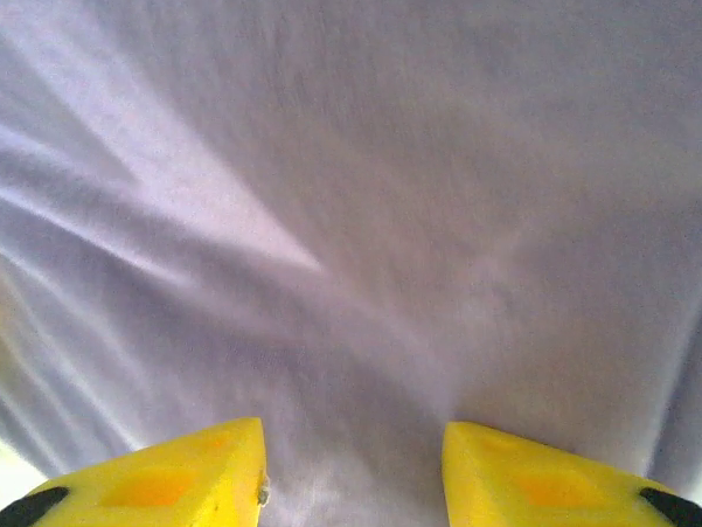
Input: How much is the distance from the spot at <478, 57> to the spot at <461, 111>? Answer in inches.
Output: 0.4 inches
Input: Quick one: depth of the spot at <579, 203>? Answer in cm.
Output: 8.1 centimetres
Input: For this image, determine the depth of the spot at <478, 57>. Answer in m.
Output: 0.078 metres
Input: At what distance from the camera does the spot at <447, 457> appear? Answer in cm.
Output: 9.2 centimetres
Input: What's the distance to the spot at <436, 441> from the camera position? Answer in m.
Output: 0.104 metres
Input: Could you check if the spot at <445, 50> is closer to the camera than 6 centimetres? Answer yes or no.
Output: no
